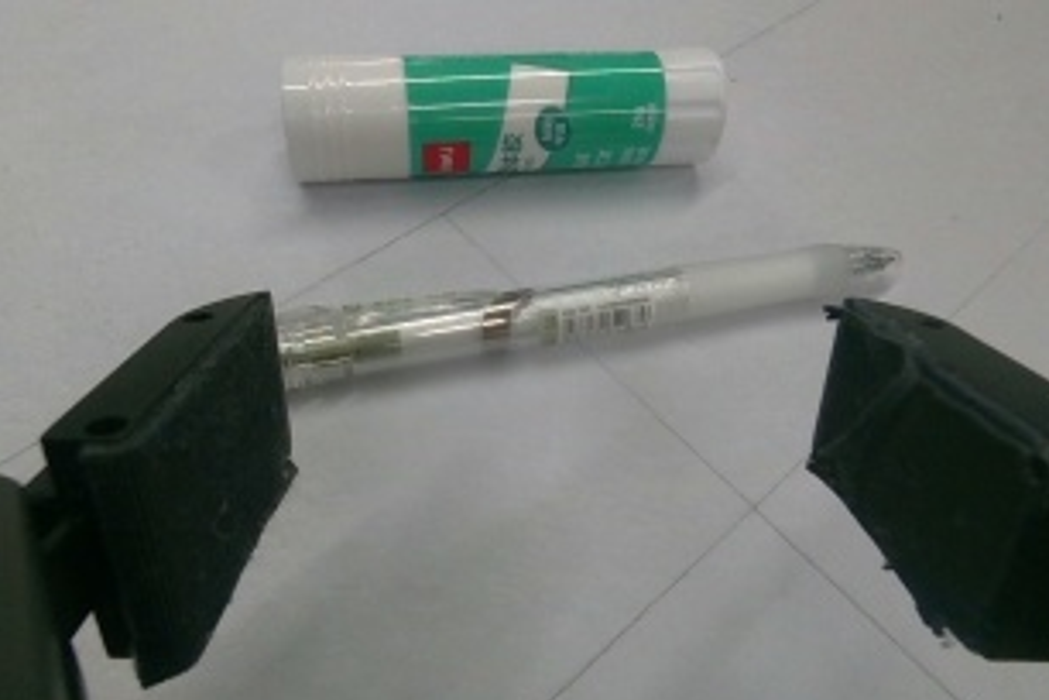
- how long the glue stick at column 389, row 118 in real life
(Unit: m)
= 0.094
